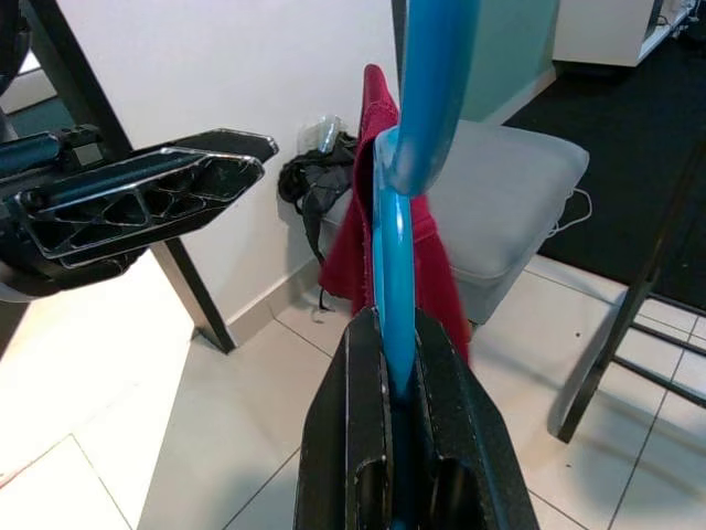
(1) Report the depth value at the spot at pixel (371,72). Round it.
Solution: Close to 14 cm.
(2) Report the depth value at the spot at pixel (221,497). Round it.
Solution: Close to 92 cm.
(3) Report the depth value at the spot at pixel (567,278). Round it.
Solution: Close to 122 cm.
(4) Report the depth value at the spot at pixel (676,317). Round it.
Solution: Close to 108 cm.
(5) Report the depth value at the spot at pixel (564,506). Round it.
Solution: Close to 82 cm.
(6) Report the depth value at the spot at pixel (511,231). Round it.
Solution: Close to 87 cm.
